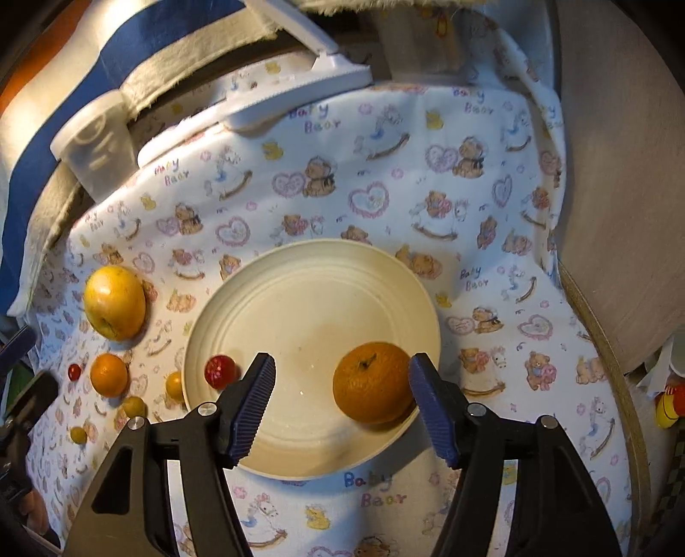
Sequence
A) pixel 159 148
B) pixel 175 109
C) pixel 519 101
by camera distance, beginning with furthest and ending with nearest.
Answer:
pixel 175 109 → pixel 159 148 → pixel 519 101

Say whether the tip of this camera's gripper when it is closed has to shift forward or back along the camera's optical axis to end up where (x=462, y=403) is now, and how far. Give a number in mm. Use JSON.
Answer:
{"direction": "back", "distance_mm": 54}

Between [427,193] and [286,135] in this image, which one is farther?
[427,193]

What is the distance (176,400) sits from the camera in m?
0.17

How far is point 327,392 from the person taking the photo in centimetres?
16.8

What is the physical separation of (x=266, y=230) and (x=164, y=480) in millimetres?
220

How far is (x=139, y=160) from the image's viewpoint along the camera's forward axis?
19.5 centimetres

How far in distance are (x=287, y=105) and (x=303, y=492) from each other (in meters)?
0.27

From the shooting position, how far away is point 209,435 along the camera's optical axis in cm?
6.1

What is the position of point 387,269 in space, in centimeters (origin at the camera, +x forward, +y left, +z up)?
(20.8, -3.6, 1.6)

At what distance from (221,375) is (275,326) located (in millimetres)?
61

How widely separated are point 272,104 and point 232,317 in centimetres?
18.1

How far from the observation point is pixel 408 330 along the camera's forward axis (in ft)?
0.59

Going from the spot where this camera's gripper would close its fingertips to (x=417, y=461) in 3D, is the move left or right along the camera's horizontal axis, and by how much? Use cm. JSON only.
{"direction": "right", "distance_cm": 4.5}

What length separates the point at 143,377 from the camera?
206 millimetres

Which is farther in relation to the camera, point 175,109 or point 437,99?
point 175,109

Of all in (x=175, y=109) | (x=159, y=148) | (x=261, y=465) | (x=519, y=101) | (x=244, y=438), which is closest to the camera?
(x=244, y=438)

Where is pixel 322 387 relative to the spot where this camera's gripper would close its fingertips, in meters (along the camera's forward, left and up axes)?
(0.042, 0.015, -0.031)

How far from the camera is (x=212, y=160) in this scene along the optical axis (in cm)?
17.8

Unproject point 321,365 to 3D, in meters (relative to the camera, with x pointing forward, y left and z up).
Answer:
(0.182, 0.015, -0.055)

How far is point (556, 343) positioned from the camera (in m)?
0.16

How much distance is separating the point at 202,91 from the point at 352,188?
226 millimetres

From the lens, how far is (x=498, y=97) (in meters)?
0.15

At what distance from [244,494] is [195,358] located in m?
0.11

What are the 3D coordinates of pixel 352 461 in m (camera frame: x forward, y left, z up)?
(0.121, -0.005, -0.093)

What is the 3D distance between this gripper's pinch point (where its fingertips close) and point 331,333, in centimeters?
6.8

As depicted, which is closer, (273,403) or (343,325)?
(273,403)
